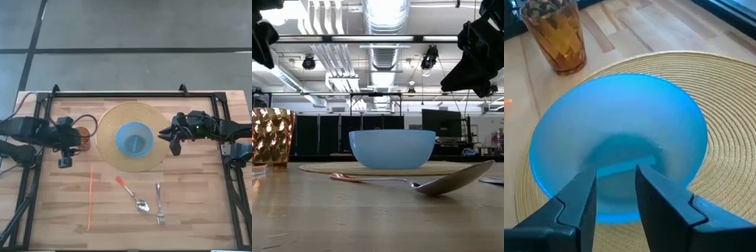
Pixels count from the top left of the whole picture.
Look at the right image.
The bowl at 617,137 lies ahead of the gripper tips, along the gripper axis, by 203 mm.
